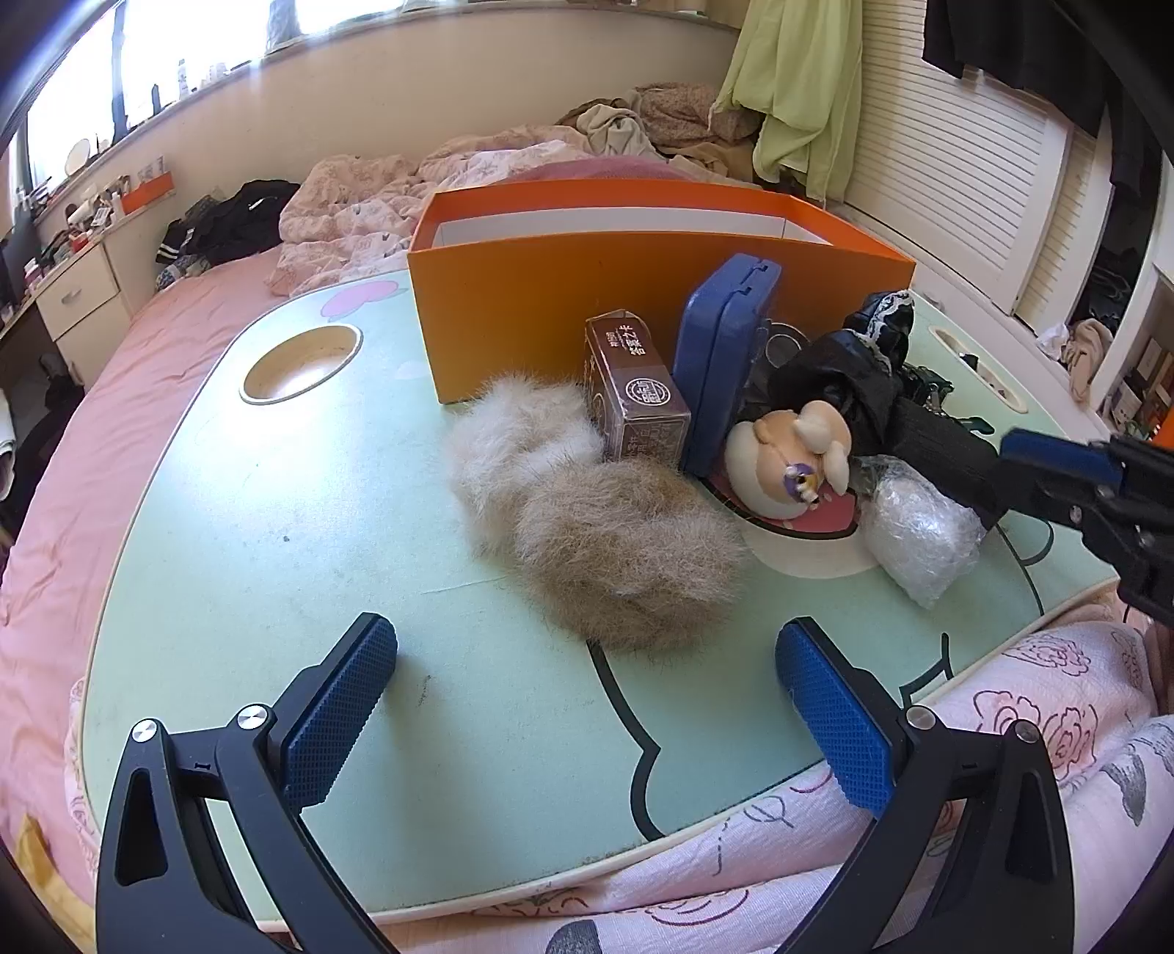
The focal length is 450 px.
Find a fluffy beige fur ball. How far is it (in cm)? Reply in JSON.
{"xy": [594, 514], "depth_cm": 10.2}
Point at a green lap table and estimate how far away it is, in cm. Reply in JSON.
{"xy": [257, 514], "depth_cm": 14.0}
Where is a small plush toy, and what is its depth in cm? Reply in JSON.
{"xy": [793, 456], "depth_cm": 11.9}
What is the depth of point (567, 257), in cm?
13.9
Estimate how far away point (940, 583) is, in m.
0.106
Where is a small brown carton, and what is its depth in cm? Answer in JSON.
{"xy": [638, 388], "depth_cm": 12.0}
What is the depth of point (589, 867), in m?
0.075
